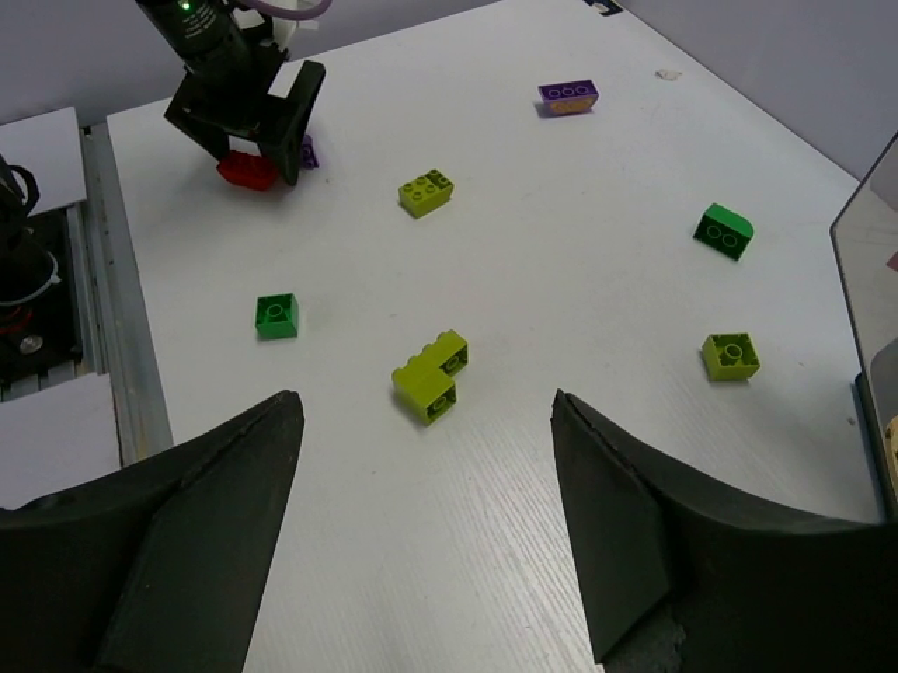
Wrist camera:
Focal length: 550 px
To close the gap between the lime stepped brick near [423, 195] and the small dark green cube near [278, 309] by moving only the lime stepped brick near [423, 195], which way should the arm slide it in the image, right or left?

left

A sideways reach starts at the small dark green cube near [278, 309] and ends at the lime stepped brick near [423, 195]. Which image direction is that, right or left?

right

